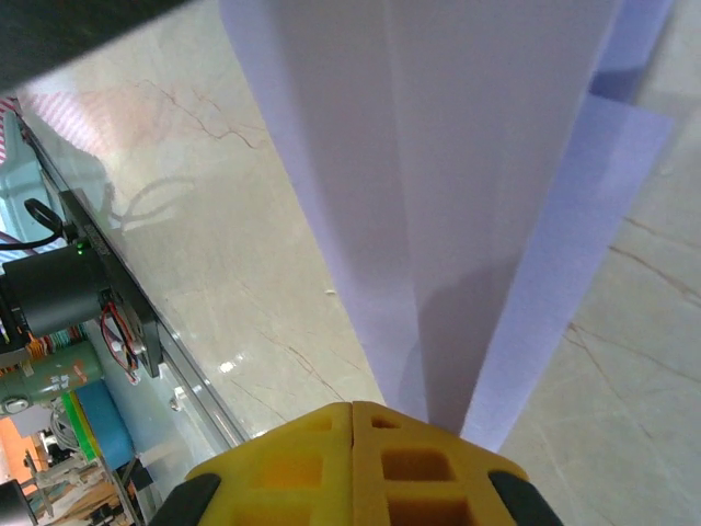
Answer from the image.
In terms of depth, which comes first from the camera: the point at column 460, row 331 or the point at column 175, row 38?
point at column 460, row 331

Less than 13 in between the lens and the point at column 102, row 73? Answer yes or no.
yes

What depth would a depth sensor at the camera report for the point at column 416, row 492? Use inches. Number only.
2.3

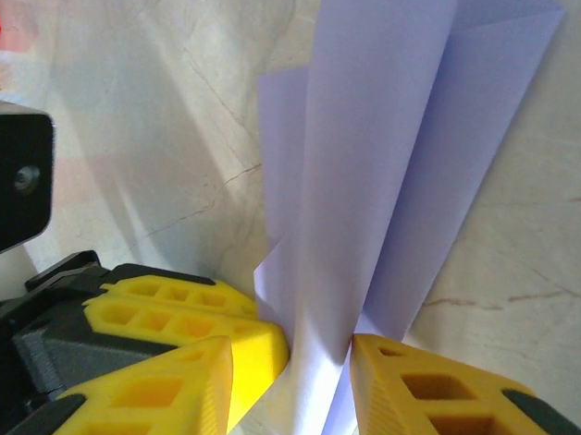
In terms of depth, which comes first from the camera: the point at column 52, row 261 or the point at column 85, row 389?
point at column 85, row 389

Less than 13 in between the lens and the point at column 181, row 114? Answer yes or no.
yes

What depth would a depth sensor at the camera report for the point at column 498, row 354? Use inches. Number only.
3.1

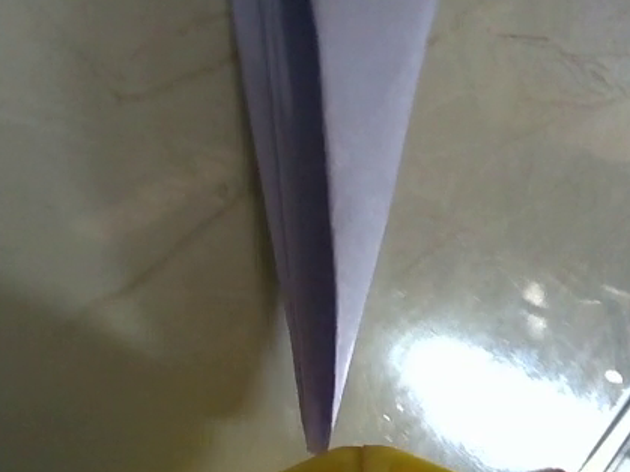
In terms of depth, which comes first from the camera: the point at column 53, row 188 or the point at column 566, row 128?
point at column 53, row 188

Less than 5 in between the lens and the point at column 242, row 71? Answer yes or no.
yes

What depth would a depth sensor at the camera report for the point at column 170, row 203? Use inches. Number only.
2.6

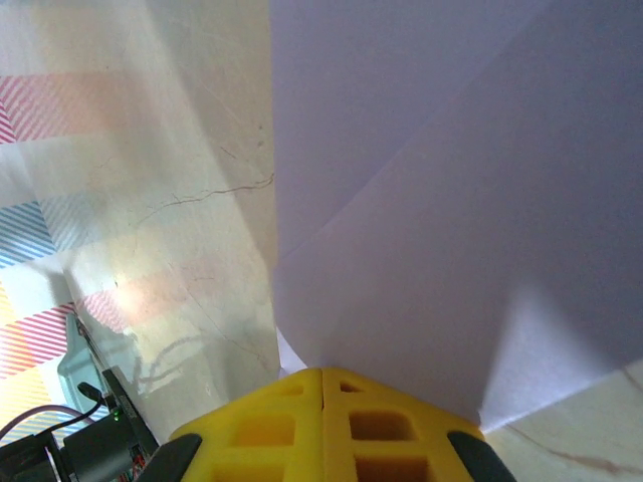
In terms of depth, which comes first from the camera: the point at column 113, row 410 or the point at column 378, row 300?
point at column 378, row 300

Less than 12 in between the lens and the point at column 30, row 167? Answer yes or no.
no

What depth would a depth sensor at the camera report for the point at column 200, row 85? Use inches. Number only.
3.9

